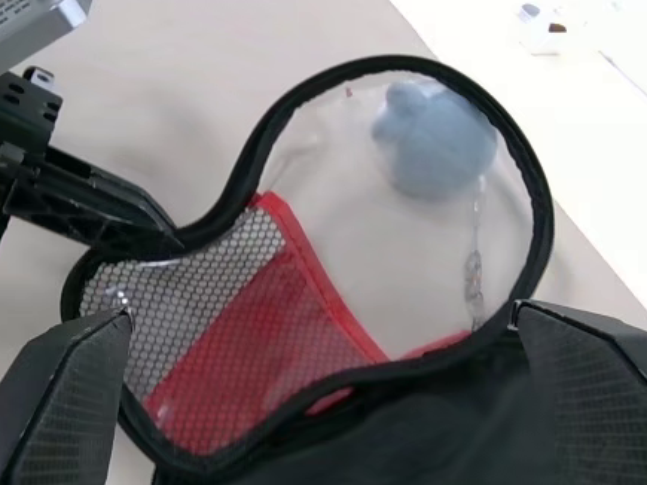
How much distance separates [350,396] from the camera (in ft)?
0.89

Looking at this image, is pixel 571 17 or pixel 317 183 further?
pixel 571 17

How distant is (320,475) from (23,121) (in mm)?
184

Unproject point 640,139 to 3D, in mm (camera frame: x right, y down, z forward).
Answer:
(261, -85, 519)

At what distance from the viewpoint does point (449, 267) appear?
0.34 meters

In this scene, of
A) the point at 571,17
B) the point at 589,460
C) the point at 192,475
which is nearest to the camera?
the point at 589,460

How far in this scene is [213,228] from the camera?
25.6cm

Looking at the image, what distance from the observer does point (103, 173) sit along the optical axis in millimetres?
230

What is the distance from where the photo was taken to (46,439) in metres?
0.06

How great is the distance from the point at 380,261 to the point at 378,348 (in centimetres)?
5.6

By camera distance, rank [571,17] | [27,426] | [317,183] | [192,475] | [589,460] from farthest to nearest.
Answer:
1. [571,17]
2. [317,183]
3. [192,475]
4. [589,460]
5. [27,426]

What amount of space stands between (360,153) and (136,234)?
0.17m

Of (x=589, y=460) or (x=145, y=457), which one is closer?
(x=589, y=460)

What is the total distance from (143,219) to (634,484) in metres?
0.19

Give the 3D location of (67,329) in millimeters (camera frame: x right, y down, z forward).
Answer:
(-38, 13, 83)

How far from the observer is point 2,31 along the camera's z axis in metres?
0.17

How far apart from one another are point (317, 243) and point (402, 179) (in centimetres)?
7.1

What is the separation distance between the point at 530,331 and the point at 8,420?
0.277 feet

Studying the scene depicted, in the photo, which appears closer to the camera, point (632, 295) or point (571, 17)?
point (632, 295)

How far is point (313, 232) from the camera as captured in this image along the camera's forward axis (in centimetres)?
33.2

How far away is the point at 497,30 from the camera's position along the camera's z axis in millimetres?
568

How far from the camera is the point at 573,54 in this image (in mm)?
580

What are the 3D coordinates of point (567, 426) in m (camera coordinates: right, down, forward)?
(0.037, 0.028, 0.091)
